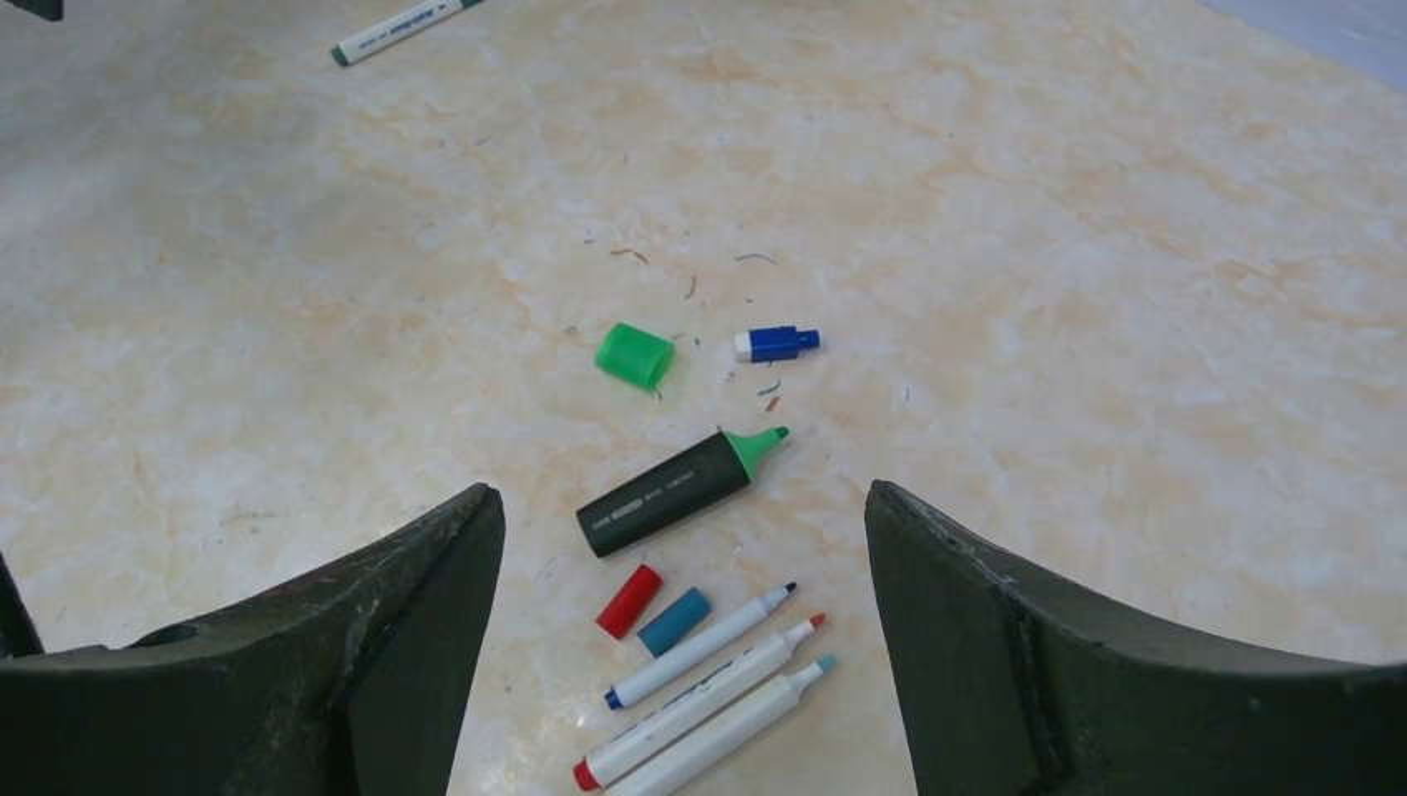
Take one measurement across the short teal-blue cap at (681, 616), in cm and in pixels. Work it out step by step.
Real size ≈ 3.0 cm
Edges: (646, 647), (704, 598)
Size in pixels = sqrt((704 - 646)^2 + (647 - 598)^2) = 76 px
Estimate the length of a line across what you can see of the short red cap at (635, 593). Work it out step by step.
Real size ≈ 3.1 cm
Edges: (606, 633), (654, 569)
Size in pixels = sqrt((654 - 606)^2 + (633 - 569)^2) = 80 px
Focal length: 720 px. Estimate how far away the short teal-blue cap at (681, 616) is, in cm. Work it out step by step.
Depth = focal length * real size / size in pixels = 720 * 3.0 / 76 = 28.4 cm
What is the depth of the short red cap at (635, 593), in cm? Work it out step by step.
Depth = focal length * real size / size in pixels = 720 * 3.1 / 80 = 27.9 cm
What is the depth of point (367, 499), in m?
0.328
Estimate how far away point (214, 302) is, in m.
0.388
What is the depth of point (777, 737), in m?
0.273
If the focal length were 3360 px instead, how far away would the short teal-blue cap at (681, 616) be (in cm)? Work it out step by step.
Depth = focal length * real size / size in pixels = 3360 * 3.0 / 76 = 132.6 cm
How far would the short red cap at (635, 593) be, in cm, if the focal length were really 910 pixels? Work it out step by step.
Depth = focal length * real size / size in pixels = 910 * 3.1 / 80 = 35.3 cm
